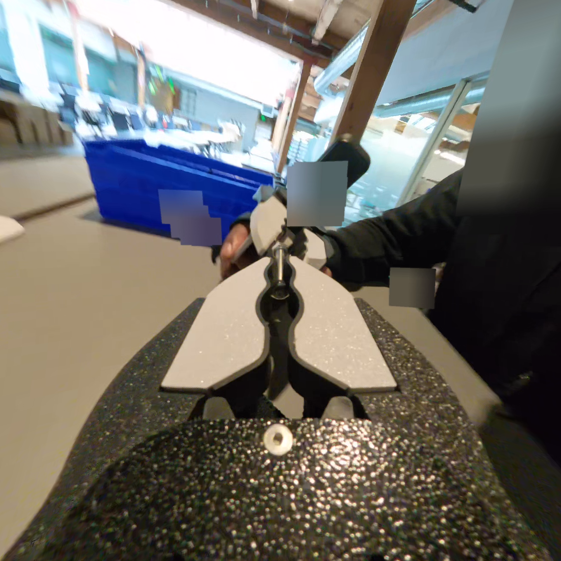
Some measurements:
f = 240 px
**Question:** Can you measure the grey table located at (76, 303) to the bolt located at (280, 268) in metres? Tell me briefly.
**Answer:** Close to 0.21 m.

**Question:** At what distance from the camera does the grey table located at (76, 303) appear in metres? Tell me briefly.
**Answer:** I'd say 0.21 m.

**Question:** Depth to the bolt located at (280, 268), please. (Unit: metres) Tell me briefly.
**Answer:** Roughly 0.12 m.

